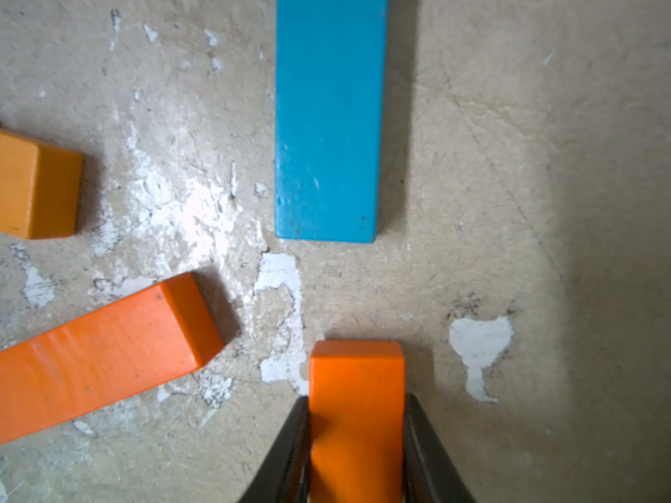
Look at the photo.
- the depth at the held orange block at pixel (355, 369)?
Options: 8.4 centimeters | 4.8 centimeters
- 8.4 centimeters
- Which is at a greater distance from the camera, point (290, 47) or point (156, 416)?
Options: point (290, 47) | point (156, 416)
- point (156, 416)
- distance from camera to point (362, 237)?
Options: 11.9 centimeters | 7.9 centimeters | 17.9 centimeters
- 7.9 centimeters
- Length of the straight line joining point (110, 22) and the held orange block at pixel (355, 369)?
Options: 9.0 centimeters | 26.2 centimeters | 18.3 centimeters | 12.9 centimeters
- 12.9 centimeters
